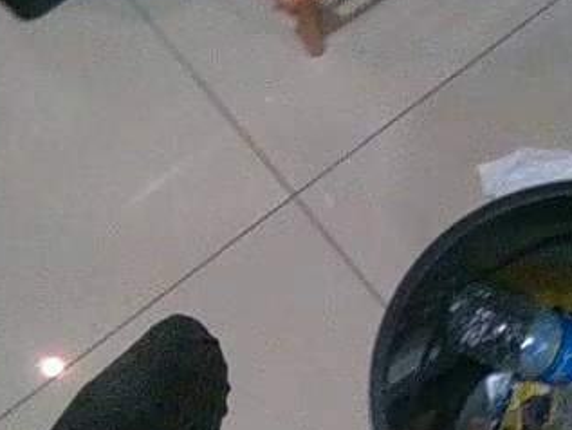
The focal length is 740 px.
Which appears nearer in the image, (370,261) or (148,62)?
(370,261)

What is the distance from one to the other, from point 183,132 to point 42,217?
7.51 inches

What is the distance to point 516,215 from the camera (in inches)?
17.65

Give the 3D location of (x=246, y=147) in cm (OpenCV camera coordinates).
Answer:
(-4.3, -7.5, 84.9)

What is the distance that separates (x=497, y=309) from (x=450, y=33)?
1.456 feet

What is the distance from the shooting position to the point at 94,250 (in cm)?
84.8

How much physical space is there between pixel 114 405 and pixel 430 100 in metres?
0.762

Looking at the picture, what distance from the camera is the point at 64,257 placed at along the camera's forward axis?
85.6 cm

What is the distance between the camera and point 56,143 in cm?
92.5

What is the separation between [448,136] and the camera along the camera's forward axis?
78.1 centimetres

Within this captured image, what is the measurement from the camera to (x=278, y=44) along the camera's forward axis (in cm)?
89.3

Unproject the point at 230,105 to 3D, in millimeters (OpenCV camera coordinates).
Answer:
(-63, -124, 878)

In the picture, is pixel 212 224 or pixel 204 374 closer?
pixel 204 374

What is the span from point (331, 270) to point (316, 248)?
3.0cm

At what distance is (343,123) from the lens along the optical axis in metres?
0.825

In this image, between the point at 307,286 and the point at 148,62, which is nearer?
the point at 307,286

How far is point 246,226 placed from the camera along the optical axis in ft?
2.649

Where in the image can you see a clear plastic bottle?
(504, 338)
